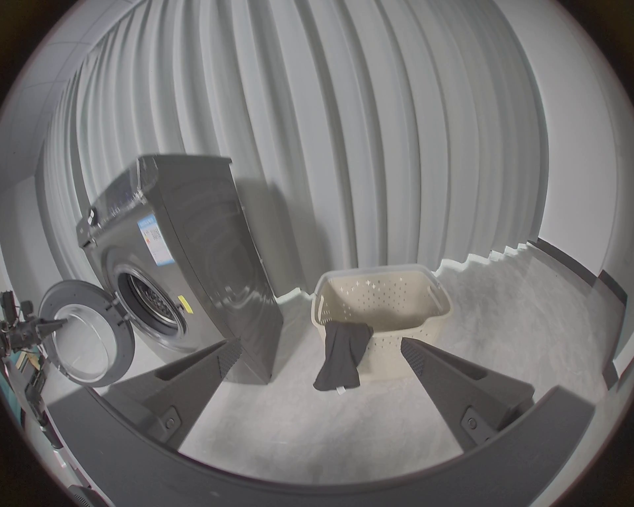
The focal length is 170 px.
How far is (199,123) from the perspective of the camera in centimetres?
62.2

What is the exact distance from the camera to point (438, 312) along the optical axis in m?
0.426

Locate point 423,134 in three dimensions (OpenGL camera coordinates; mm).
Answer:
(508, 564, -632)

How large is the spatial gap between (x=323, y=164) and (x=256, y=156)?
33.6 centimetres

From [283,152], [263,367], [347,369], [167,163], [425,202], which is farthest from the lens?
[425,202]

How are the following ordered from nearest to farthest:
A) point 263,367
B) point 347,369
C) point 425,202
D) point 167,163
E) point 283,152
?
point 167,163 → point 347,369 → point 263,367 → point 283,152 → point 425,202

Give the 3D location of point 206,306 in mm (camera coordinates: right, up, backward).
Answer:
(-276, -136, -376)

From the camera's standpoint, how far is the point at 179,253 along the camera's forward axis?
0.318m

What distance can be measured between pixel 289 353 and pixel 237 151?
968 millimetres

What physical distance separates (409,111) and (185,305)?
111.7cm

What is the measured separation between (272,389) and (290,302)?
53.0 cm

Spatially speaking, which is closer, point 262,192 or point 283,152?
point 283,152

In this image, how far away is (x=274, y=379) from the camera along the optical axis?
601 mm

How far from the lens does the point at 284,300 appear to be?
3.399ft

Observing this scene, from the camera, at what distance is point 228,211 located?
21.38 inches

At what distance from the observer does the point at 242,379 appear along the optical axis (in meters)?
0.548

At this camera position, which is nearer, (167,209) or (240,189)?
(167,209)

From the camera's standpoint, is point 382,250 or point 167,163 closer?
point 167,163

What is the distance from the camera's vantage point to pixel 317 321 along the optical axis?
0.440 meters

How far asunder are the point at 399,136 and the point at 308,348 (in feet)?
3.481

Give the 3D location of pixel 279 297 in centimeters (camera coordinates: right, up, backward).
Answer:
(-22.9, -27.5, -101.6)

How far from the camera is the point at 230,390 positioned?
55.8 centimetres

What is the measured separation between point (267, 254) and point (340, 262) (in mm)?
400
